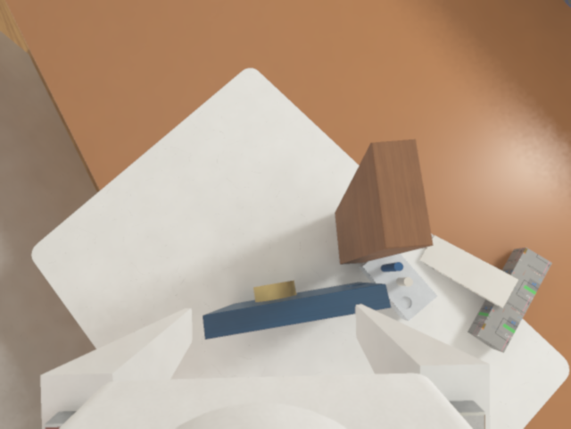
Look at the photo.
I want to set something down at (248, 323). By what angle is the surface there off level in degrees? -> 0°
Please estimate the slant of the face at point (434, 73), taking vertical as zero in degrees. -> 90°
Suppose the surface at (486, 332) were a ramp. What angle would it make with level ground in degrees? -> 0°
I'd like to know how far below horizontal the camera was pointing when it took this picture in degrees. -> 78°
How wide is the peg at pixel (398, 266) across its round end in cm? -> 1 cm
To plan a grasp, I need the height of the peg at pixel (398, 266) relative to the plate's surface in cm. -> 6 cm
